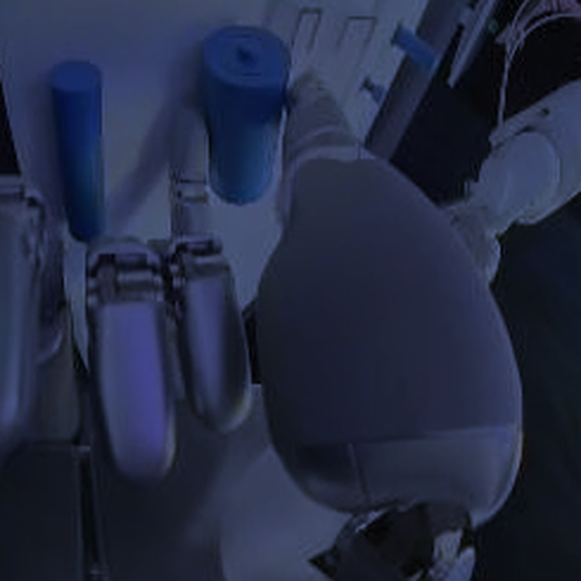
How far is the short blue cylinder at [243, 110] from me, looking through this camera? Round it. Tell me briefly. Roughly 4 in.
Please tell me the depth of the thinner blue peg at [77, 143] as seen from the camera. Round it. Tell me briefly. Approximately 3 in.
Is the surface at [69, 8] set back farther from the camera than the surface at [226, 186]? No
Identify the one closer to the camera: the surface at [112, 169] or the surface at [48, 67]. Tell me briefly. The surface at [48, 67] is closer.
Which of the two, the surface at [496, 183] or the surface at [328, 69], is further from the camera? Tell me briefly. Probably the surface at [496, 183].
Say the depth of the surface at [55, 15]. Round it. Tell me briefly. Roughly 2 in from the viewpoint.
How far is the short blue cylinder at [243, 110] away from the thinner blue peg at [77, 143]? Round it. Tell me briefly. Looks like 2 in.
